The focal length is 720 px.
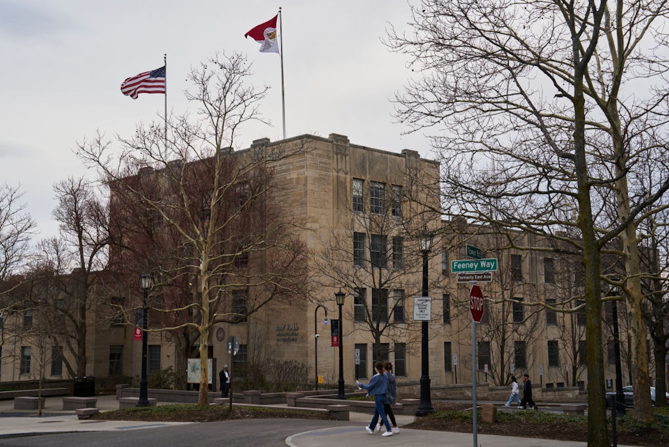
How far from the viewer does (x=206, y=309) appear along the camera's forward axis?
963 inches

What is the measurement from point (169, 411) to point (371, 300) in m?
22.6

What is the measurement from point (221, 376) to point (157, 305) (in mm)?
7515

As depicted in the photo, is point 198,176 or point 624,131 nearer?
point 624,131

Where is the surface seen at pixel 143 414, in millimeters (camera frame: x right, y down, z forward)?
(-6493, 6483, 24625)

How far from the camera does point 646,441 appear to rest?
14922 mm

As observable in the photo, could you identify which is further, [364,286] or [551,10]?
[364,286]

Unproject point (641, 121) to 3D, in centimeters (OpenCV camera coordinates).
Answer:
(830, -275, 1953)

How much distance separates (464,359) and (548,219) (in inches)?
1423

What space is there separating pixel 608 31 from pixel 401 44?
4733mm

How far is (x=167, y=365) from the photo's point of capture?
51062 mm

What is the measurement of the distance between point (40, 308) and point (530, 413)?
1366 inches

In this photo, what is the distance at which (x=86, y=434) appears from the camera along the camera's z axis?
1978 cm

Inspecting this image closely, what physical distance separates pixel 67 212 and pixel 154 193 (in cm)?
963

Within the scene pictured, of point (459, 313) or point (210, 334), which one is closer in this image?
point (459, 313)

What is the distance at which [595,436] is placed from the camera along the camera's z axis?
12.3 m

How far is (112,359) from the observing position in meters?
54.0

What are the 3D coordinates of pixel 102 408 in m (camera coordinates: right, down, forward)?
(-10.81, 8.61, 33.78)

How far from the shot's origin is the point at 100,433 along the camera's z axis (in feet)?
64.5

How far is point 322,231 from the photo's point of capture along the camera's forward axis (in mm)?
43719

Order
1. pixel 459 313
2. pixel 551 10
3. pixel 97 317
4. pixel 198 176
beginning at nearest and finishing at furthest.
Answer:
pixel 551 10
pixel 459 313
pixel 198 176
pixel 97 317

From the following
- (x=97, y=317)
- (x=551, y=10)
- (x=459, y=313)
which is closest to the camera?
(x=551, y=10)

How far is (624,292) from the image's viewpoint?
18438 mm
